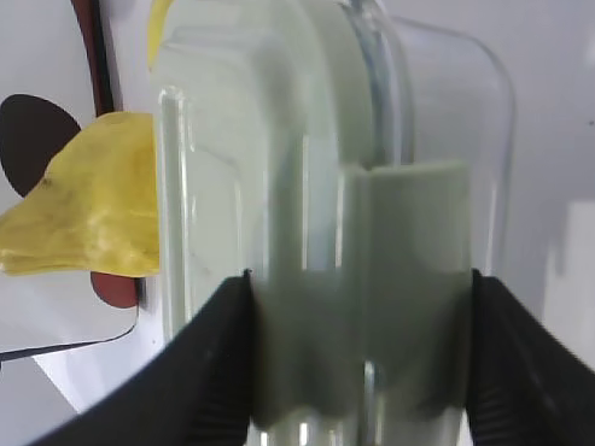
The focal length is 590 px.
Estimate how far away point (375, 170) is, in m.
0.089
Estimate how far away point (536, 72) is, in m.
0.145
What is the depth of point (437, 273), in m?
0.096
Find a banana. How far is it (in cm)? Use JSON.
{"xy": [89, 216], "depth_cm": 23.9}
